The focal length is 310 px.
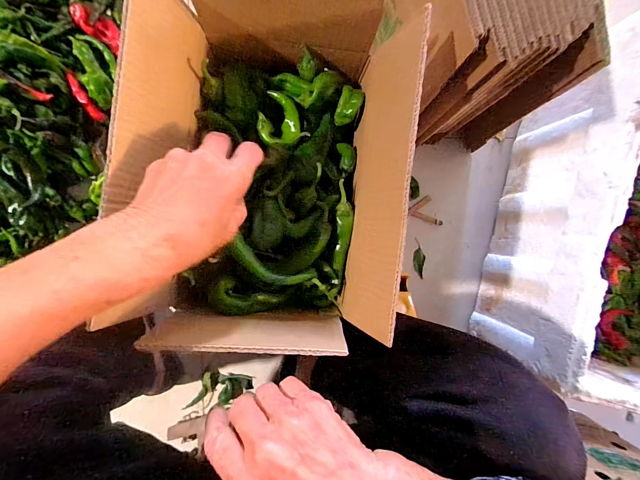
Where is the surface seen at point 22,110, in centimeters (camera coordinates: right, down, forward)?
(-46.5, -20.3, 48.8)

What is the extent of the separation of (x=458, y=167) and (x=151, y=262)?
61.2cm

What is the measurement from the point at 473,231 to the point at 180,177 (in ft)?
1.913

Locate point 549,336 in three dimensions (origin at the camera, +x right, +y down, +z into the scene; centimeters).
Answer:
(33.8, 14.2, 46.0)

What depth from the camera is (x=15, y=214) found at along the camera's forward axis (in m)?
0.486

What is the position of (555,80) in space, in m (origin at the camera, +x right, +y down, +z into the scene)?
(0.258, -0.175, 0.342)

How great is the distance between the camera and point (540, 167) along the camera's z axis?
54.1 centimetres

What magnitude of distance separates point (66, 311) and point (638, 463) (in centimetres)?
67.0

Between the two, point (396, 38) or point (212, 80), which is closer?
point (396, 38)

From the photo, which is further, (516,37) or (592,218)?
(592,218)

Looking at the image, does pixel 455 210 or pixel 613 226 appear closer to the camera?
pixel 613 226

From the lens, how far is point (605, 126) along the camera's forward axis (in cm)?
44.4

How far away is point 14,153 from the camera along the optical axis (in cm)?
48.8

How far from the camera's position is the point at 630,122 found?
418 mm

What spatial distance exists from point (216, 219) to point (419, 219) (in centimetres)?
50.3

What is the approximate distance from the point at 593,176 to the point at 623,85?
5.07 inches

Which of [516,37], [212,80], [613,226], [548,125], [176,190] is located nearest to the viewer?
[176,190]

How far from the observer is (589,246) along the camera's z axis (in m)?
0.427

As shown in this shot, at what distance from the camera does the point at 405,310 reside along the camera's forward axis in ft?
1.859

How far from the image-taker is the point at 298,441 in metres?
0.192

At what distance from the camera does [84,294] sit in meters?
0.180

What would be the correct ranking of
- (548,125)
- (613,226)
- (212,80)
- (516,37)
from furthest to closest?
1. (548,125)
2. (613,226)
3. (212,80)
4. (516,37)

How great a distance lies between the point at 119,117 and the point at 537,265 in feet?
1.940
